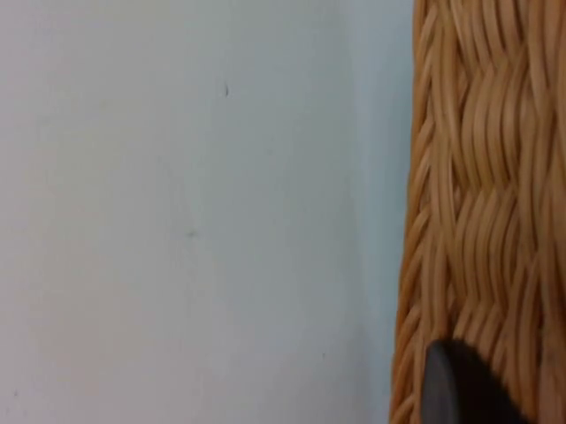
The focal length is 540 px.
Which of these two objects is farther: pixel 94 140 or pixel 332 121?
pixel 332 121

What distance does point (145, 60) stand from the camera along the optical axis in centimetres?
23.1

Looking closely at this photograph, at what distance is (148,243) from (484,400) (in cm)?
16.8

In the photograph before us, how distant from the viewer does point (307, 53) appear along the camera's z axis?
27.7cm

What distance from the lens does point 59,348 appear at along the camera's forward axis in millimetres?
213

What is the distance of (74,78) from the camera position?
8.68 inches

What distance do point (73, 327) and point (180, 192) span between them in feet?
0.227

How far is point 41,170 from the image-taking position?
0.704ft

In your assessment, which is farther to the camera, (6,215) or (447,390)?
(6,215)

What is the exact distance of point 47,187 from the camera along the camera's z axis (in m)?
0.215

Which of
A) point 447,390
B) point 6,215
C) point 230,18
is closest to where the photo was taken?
point 447,390

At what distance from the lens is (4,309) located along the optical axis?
203 millimetres

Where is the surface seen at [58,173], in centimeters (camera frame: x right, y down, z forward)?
(-9.1, -1.9, 21.8)

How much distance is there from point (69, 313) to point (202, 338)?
0.179 feet

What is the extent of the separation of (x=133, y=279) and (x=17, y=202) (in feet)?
0.174

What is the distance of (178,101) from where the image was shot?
0.780ft

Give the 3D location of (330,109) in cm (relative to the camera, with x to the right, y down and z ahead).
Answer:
(2.3, -5.9, 28.2)

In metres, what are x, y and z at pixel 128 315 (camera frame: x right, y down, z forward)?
(-0.065, 0.039, 0.225)

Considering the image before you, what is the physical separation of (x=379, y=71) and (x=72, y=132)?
0.161 metres

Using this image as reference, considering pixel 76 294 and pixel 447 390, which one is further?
pixel 76 294

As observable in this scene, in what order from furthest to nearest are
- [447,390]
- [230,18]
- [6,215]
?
1. [230,18]
2. [6,215]
3. [447,390]

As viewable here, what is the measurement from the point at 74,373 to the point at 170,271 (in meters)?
0.054

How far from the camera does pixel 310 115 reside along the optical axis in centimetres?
27.5
